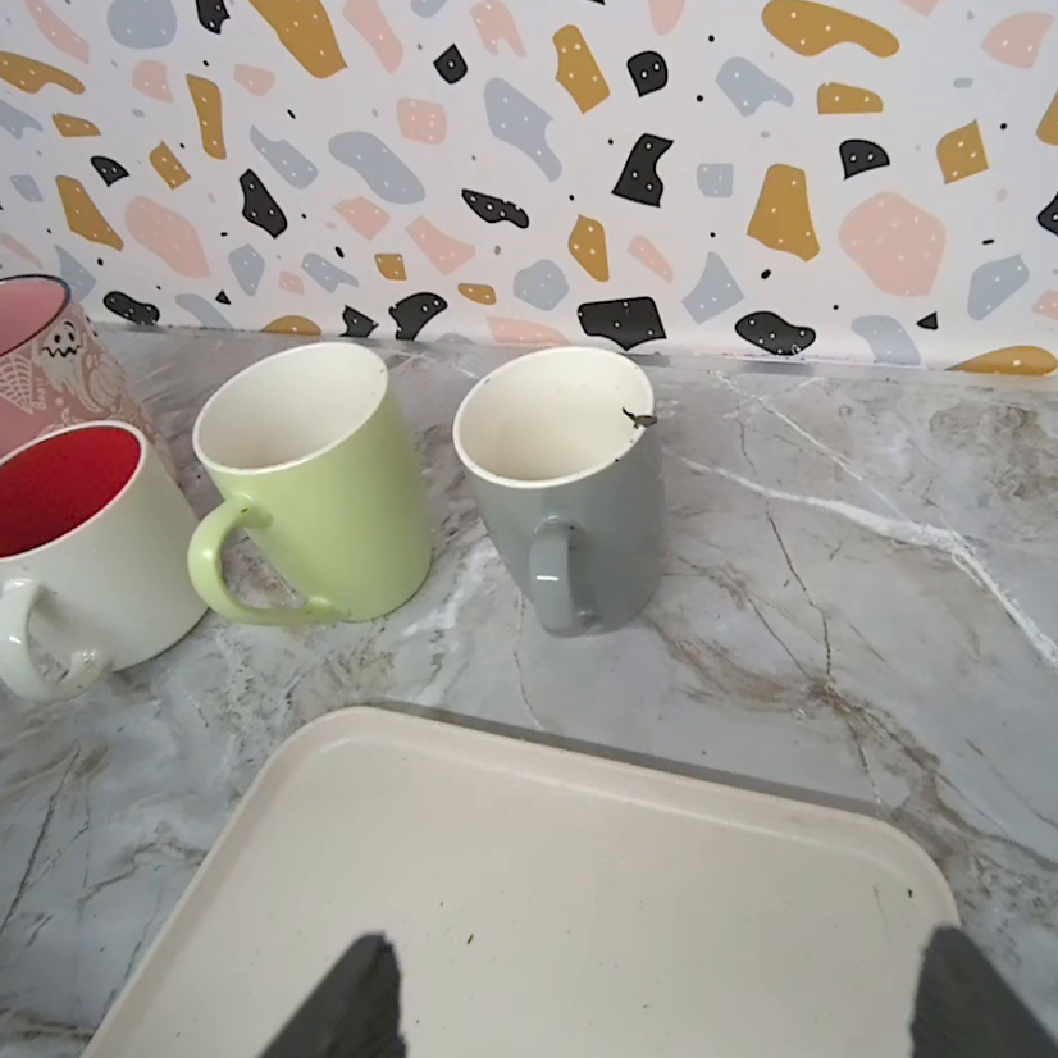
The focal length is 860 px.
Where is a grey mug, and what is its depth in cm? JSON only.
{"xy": [553, 423], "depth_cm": 37.8}
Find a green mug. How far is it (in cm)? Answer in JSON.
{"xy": [340, 514], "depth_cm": 36.2}
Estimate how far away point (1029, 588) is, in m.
0.379
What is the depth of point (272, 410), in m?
0.392
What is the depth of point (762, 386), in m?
0.502
